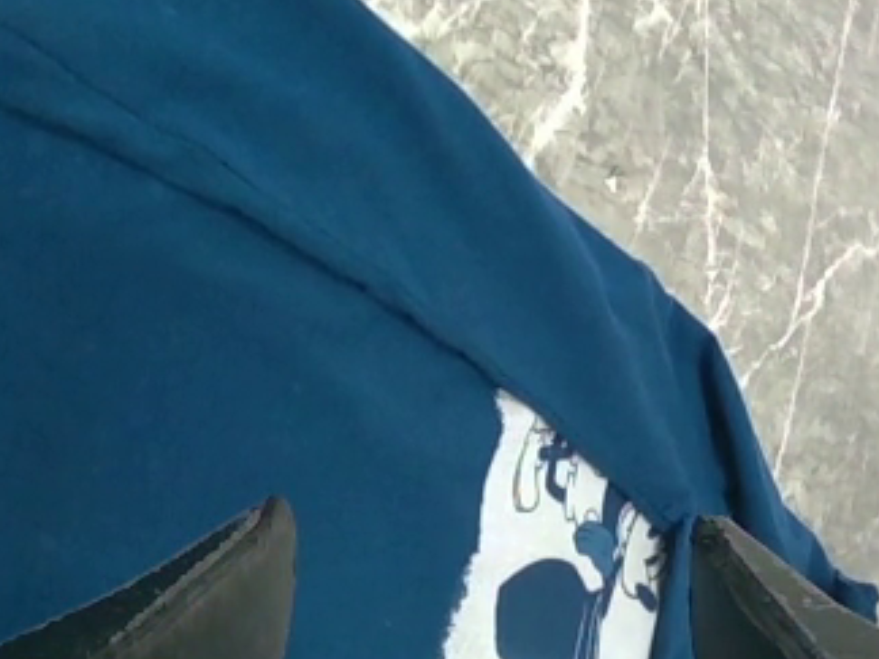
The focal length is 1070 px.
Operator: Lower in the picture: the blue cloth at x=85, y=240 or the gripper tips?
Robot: The gripper tips are lower in the picture.
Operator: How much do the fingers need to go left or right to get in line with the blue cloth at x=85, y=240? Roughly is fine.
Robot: I'd say 10cm to the left.
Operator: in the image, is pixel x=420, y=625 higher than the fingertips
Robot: No.
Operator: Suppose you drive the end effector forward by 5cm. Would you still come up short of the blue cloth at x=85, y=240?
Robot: Yes.
